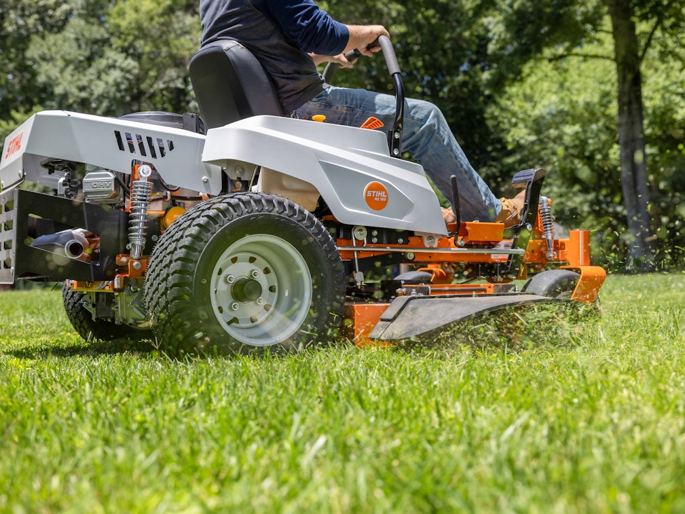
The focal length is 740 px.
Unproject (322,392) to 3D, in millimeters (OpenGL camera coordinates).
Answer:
(-63, -421, -2290)

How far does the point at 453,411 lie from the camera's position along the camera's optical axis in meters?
2.02

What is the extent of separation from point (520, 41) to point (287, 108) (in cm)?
1166

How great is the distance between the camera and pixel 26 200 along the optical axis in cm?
312

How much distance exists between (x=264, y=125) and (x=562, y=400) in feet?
6.39

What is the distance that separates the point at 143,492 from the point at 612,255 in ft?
14.7

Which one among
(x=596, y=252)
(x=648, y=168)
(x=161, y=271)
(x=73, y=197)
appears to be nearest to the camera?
(x=161, y=271)

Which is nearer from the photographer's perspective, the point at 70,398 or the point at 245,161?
the point at 70,398

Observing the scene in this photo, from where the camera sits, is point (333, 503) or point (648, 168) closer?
point (333, 503)

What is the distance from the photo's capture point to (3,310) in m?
7.43

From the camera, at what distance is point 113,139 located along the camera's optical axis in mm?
3426

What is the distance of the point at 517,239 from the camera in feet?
14.6

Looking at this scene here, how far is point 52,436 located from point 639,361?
2018 mm

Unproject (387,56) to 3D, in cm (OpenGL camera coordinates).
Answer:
(24, 104, -384)

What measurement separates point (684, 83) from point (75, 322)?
1938 cm

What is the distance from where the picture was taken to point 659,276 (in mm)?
9335

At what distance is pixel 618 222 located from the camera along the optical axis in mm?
20560

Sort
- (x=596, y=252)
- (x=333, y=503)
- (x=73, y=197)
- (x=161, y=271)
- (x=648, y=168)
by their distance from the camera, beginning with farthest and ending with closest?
(x=648, y=168) > (x=596, y=252) > (x=73, y=197) > (x=161, y=271) > (x=333, y=503)

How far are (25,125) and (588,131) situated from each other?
64.9ft

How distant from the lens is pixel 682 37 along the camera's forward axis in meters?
20.7

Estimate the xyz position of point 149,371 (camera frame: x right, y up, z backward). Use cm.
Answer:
(-74, -44, -281)

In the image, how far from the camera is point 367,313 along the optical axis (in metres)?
3.52

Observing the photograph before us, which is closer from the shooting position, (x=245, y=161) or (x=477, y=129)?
(x=245, y=161)
